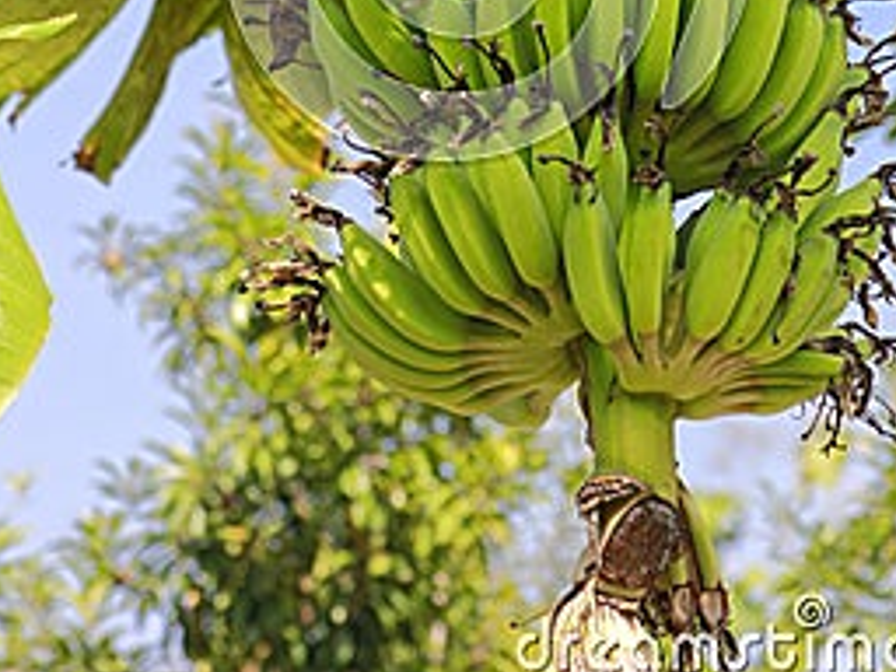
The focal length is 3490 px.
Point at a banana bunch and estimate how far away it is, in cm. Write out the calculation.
Location: (582, 29)
Edges: (309, 8), (869, 78)
Apparent size = √((869 - 309)² + (78 - 8)²) = 564 px
Physical size ≈ 31.7 cm
Depth = focal length · physical size / apparent size = 3490 · 31.7 / 564 = 196.2 cm
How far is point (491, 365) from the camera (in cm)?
203.1
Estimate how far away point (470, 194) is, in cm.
194.0
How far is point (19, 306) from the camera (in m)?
2.376
